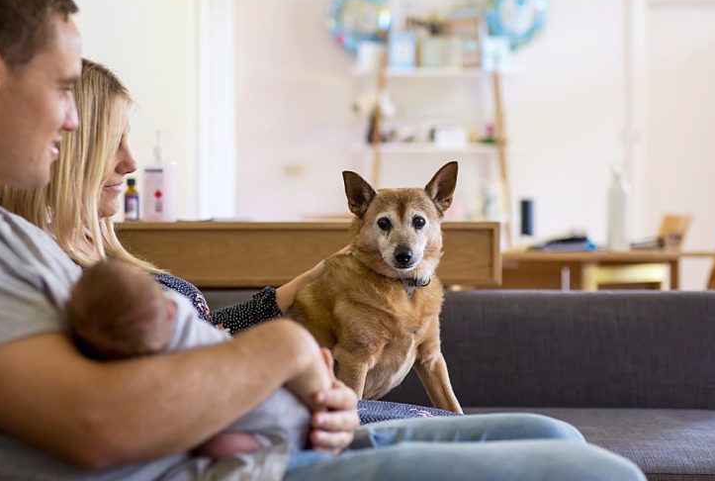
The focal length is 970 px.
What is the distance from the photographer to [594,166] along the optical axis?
627 centimetres

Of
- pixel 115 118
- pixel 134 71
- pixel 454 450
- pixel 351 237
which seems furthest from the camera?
pixel 134 71

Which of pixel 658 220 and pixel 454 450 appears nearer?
pixel 454 450

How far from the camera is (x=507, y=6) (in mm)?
6158

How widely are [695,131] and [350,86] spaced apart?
2.22 meters

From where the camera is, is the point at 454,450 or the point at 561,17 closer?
the point at 454,450

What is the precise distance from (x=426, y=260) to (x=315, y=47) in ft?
14.8

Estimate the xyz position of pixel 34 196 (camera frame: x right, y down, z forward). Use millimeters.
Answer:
(-503, -68, 1501)

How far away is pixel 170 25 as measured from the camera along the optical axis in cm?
431

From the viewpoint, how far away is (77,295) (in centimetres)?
93

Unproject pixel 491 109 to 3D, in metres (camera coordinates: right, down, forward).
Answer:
(0.86, -0.85, 6.30)

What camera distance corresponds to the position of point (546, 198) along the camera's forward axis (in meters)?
6.31

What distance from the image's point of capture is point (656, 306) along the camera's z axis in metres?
2.27

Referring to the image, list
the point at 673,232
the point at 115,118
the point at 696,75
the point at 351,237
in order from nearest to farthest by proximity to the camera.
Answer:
the point at 115,118
the point at 351,237
the point at 673,232
the point at 696,75

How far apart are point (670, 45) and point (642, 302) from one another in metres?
4.40

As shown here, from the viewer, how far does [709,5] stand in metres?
6.24

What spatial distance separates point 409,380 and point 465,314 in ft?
0.66

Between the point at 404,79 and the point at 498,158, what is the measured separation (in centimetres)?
79

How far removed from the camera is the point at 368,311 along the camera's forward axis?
1951 millimetres

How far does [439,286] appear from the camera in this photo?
209cm

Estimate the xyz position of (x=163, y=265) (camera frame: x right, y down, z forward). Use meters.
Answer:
(-0.46, 0.06, 2.31)

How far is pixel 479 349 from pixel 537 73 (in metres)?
4.35

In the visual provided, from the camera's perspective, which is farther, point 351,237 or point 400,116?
point 400,116
